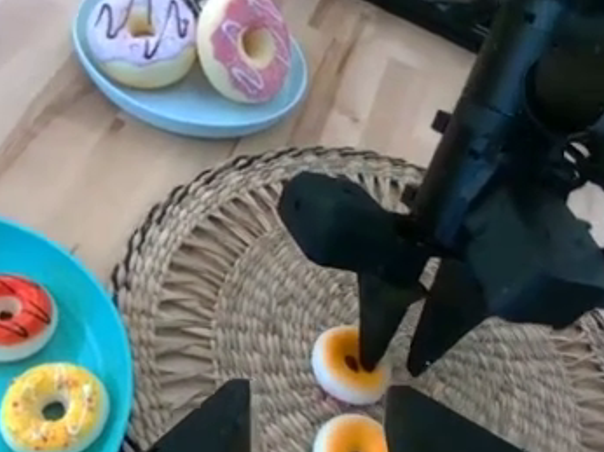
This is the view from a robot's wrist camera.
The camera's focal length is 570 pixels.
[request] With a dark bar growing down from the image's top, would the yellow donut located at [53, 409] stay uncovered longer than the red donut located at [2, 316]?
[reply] yes
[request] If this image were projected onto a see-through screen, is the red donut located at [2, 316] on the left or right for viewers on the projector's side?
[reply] left
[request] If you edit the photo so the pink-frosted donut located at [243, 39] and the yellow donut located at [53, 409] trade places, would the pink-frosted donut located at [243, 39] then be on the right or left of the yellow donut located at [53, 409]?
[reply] left
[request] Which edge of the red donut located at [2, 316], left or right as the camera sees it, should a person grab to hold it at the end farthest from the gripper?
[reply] left
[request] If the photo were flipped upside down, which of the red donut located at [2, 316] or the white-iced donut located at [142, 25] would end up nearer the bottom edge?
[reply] the white-iced donut
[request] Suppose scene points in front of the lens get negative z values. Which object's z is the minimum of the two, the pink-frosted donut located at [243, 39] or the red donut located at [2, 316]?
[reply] the pink-frosted donut
